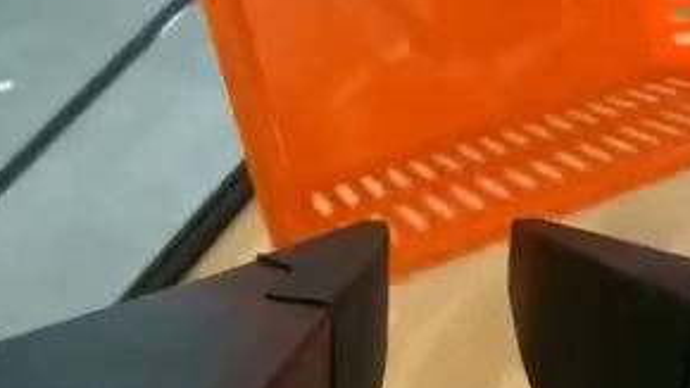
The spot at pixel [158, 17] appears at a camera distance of 94 in.
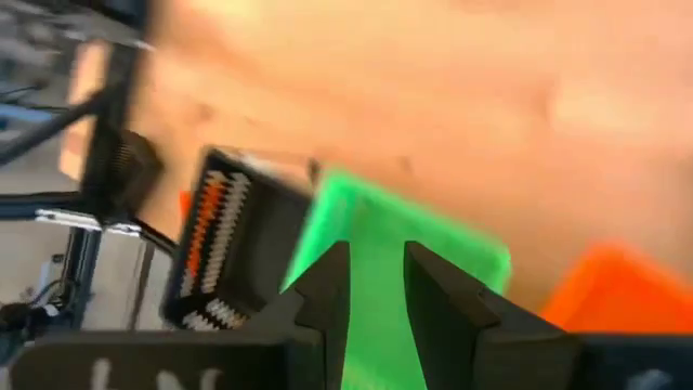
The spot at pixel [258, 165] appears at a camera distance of 12 in.
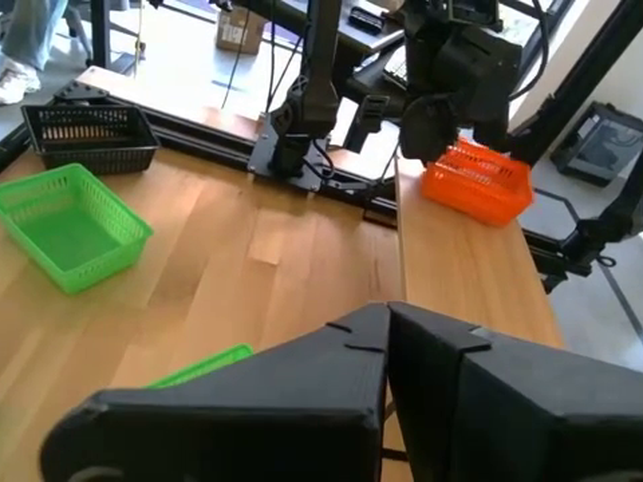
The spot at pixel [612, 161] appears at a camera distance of 121 in.
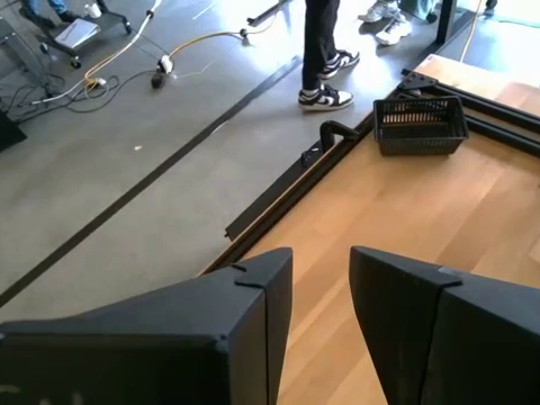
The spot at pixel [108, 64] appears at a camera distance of 129 in.
